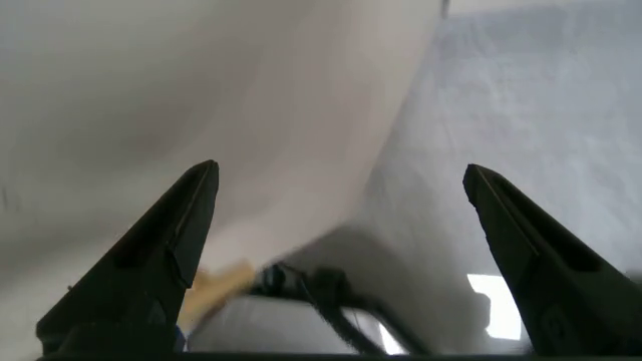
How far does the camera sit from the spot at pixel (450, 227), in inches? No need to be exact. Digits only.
25
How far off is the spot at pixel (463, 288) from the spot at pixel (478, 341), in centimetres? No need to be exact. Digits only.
11
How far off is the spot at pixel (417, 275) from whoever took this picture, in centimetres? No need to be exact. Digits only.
66
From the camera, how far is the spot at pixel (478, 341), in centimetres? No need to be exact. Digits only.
63
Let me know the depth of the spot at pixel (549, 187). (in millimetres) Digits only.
576
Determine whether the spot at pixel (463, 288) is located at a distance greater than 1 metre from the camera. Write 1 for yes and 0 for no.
0
